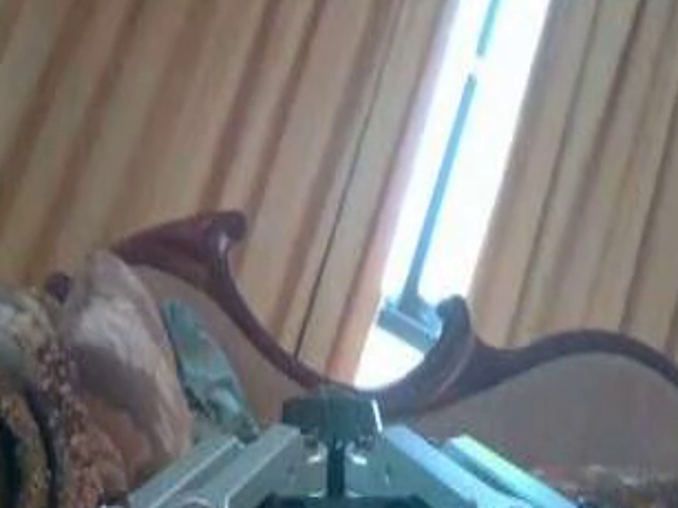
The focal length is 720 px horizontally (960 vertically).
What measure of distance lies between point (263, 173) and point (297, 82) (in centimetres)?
25.1

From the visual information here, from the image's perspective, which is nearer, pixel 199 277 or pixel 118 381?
pixel 118 381

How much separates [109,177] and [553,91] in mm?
1534

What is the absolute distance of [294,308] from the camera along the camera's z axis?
2263 mm

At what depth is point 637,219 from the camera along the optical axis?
2.645m

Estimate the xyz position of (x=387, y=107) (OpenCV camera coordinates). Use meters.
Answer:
(0.157, -0.368, 2.375)

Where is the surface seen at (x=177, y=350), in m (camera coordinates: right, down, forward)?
(-0.334, 0.146, 1.485)

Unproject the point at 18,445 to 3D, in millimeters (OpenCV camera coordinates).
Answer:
(-355, 158, 789)

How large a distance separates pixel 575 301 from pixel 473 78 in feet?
2.263

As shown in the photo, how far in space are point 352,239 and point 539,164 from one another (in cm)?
72.2

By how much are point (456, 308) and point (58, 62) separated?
132.4 cm

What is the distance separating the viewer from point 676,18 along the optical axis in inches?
106.44

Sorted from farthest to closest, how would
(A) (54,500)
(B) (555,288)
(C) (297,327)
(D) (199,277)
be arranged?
1. (B) (555,288)
2. (C) (297,327)
3. (D) (199,277)
4. (A) (54,500)

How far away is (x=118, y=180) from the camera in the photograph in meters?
2.174

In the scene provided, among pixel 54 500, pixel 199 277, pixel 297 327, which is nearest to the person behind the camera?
pixel 54 500

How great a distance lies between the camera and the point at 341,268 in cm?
230.2

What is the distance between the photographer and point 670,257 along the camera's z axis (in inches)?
105.62

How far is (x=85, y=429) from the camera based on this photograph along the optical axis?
828 millimetres

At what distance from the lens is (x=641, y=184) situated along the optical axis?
8.699ft

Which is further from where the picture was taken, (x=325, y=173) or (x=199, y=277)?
(x=325, y=173)

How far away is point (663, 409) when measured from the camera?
199.1cm

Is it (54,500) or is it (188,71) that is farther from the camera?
(188,71)

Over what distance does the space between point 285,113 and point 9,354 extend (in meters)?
1.499
